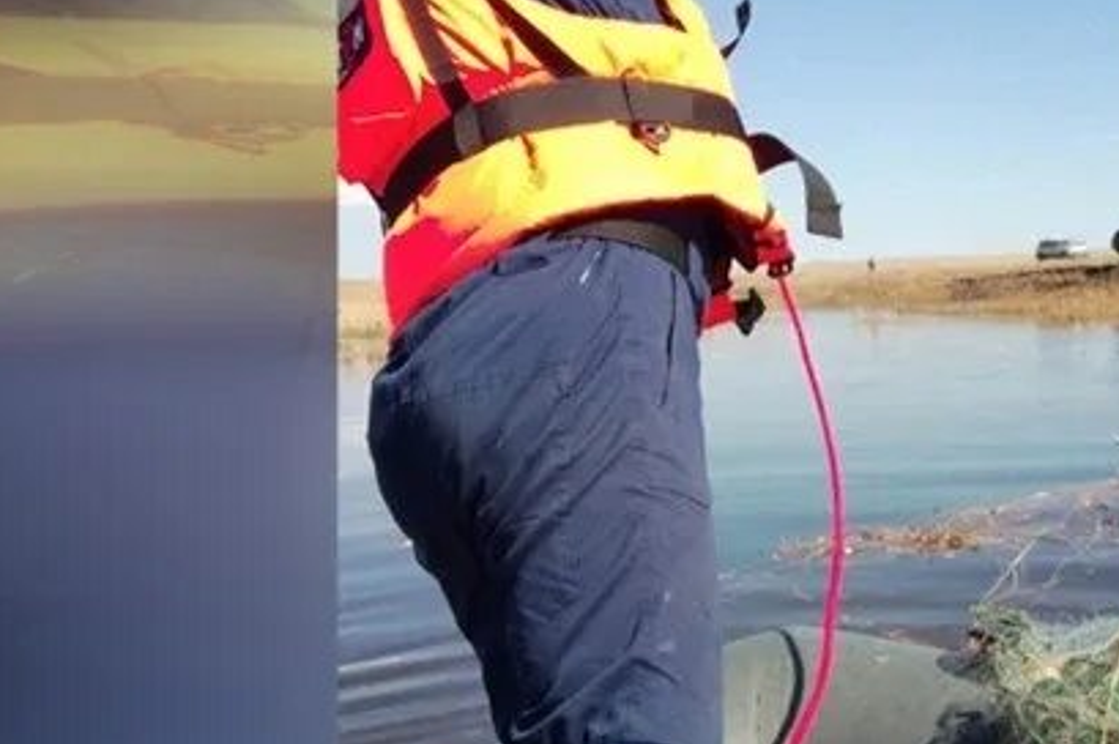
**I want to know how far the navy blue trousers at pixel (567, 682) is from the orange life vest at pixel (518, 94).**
I'd say 58.6 centimetres.

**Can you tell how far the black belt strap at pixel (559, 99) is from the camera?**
Estimated at 216.8 centimetres.

